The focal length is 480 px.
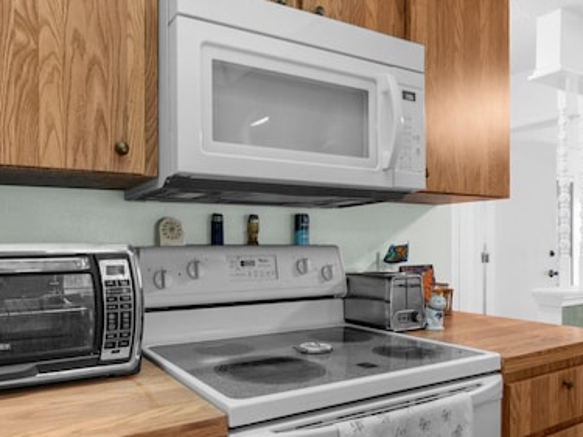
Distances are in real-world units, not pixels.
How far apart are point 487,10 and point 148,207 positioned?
146cm

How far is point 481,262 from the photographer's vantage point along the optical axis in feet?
12.5

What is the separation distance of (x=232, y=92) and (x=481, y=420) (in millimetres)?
1049

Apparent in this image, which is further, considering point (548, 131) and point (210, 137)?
point (548, 131)

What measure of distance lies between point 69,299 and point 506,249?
357 centimetres

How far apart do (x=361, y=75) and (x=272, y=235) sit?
0.60m

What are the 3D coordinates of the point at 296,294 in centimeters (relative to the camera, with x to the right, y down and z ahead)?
(1, 26, 164)

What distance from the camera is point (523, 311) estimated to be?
3.93 metres

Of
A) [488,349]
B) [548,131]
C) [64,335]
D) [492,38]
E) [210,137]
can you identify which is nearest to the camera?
[64,335]

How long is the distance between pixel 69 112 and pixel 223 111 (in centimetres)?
37

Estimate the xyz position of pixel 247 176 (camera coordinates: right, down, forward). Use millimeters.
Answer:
(-115, -104, 1231)

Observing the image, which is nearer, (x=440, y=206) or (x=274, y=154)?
(x=274, y=154)

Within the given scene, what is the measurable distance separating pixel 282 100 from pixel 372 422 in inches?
33.3

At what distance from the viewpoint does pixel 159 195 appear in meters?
1.35

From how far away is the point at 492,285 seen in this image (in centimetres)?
380

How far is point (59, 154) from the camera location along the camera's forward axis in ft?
3.46

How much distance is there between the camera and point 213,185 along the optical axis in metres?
1.27

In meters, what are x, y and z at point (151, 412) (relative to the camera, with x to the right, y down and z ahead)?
(-0.26, 0.36, 0.84)

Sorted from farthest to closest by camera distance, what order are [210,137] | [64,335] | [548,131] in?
[548,131] → [210,137] → [64,335]

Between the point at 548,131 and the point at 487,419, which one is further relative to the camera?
the point at 548,131

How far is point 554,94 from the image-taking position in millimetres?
3838

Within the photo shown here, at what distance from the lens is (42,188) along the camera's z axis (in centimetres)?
130

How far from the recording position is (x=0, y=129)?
99 cm
